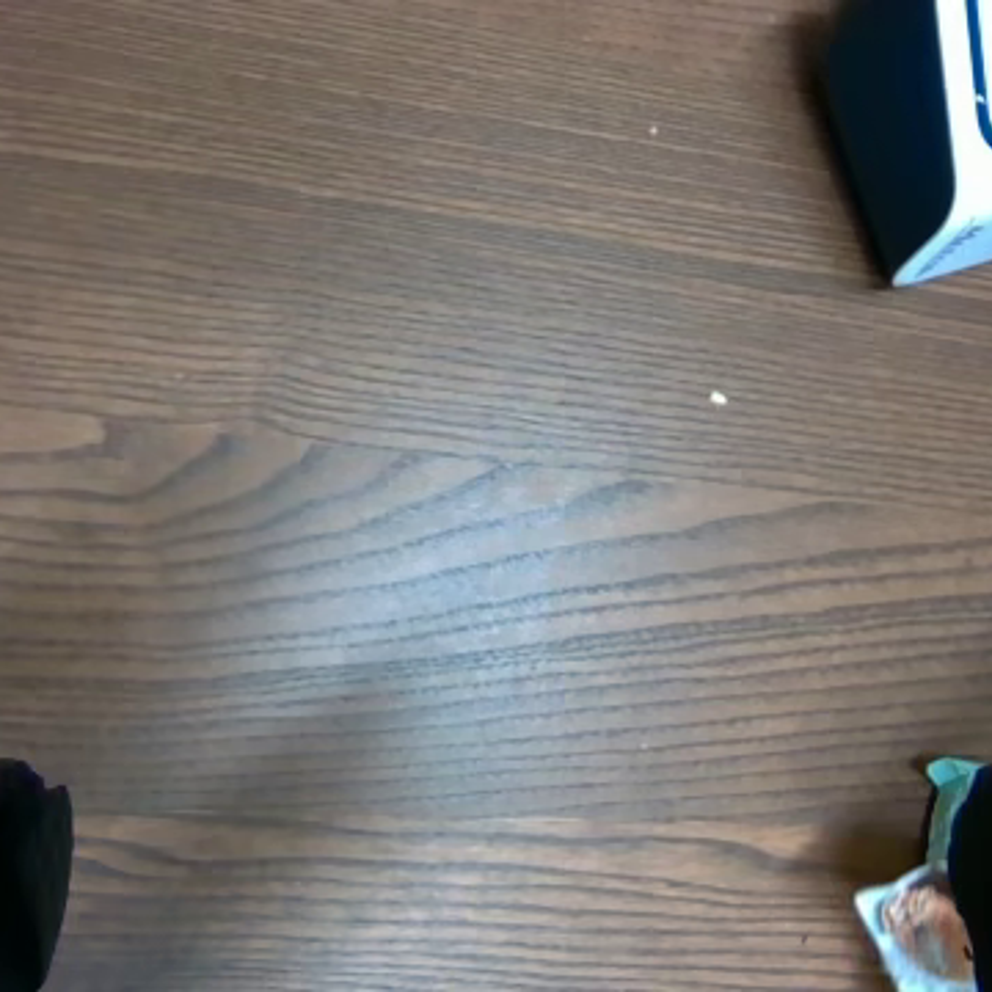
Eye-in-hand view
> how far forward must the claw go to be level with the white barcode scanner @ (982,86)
Approximately 0.263 meters.
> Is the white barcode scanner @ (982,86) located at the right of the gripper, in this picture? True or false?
True
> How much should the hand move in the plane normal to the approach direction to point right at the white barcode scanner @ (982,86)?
Right 0.171 meters, then up 0.066 meters.
